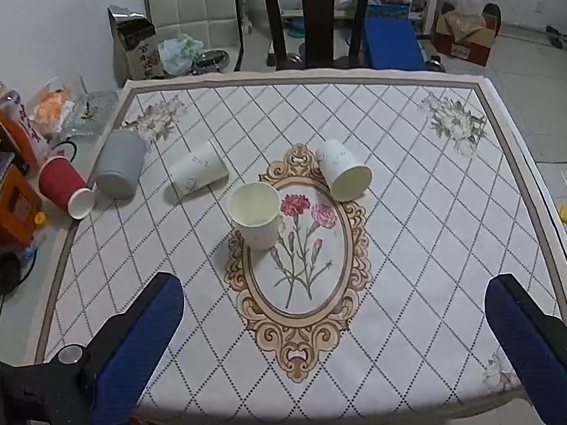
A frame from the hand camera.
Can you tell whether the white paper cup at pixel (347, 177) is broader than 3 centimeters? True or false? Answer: true
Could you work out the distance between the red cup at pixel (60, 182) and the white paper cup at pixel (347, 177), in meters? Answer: about 0.512 meters
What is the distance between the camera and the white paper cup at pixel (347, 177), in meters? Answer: about 0.571 meters
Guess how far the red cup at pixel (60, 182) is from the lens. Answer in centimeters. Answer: about 52.4 centimeters
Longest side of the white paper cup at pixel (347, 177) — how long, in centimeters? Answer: about 10.3 centimeters
